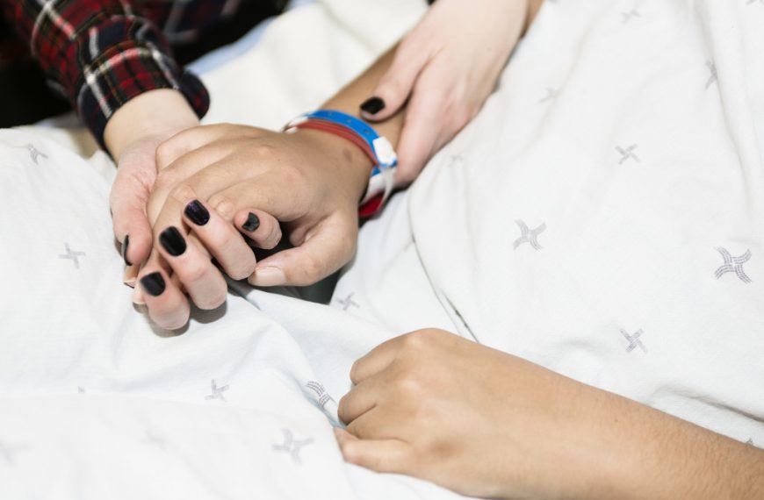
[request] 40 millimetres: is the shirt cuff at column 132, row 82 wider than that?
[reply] Yes
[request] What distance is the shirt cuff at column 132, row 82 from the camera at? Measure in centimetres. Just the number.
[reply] 68.4
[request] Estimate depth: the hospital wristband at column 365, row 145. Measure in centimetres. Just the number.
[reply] 68.5
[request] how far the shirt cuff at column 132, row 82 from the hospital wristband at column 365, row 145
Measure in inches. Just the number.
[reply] 6.2
